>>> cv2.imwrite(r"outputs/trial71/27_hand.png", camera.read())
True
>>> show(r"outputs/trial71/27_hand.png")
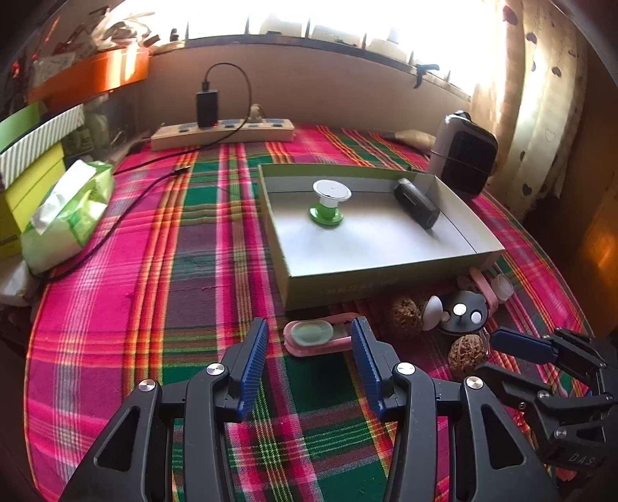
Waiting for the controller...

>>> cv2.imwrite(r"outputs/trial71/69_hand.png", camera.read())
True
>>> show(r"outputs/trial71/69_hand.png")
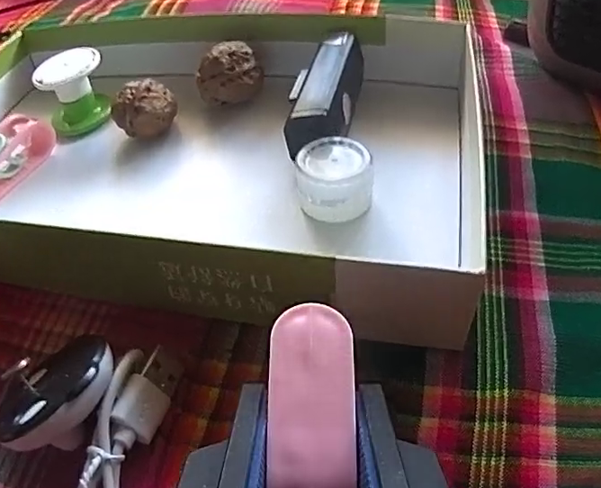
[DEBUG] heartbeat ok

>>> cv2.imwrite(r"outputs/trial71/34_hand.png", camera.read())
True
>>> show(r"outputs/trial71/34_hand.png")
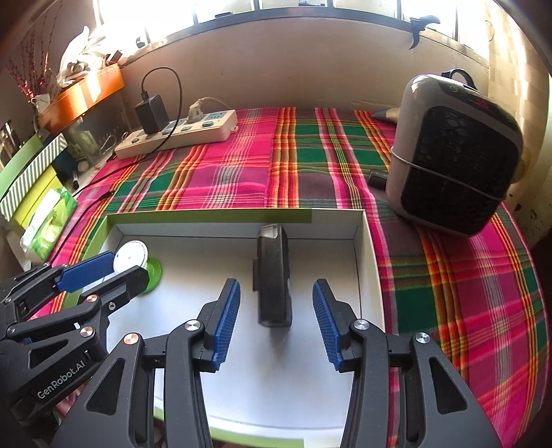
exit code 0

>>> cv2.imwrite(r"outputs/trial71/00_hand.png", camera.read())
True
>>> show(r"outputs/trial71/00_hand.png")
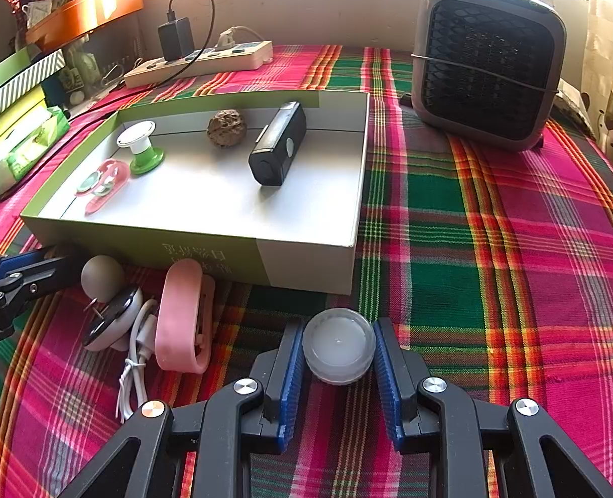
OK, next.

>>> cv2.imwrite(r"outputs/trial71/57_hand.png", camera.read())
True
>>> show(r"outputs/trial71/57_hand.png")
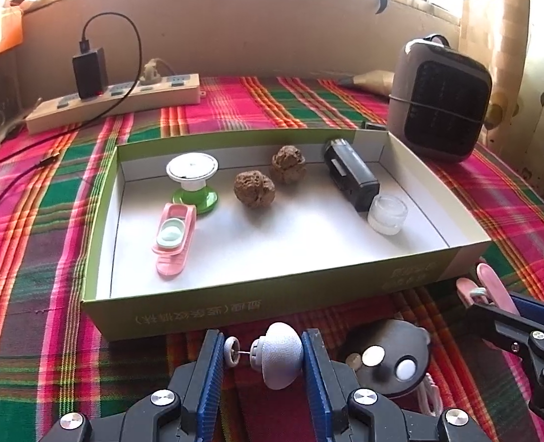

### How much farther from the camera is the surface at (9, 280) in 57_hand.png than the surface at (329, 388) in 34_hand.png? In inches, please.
2.0 inches

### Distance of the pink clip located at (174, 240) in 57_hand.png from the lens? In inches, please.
6.2 inches

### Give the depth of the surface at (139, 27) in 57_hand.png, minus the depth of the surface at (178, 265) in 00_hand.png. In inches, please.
11.8 inches

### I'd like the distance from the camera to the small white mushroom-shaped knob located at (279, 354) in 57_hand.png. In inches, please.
3.9 inches

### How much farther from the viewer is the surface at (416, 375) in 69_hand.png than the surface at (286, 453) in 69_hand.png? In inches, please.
2.0 inches

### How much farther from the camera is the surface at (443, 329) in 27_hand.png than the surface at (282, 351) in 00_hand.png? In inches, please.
2.2 inches

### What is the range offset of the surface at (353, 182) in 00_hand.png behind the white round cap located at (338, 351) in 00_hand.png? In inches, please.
3.2 inches

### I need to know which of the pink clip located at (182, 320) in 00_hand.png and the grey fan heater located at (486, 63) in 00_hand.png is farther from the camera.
the grey fan heater

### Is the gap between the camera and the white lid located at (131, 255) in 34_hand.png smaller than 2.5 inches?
no

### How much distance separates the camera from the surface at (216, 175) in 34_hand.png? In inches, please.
9.2 inches

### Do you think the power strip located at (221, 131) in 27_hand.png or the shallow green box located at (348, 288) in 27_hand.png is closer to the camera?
the shallow green box

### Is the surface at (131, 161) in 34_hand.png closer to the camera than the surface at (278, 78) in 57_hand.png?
yes

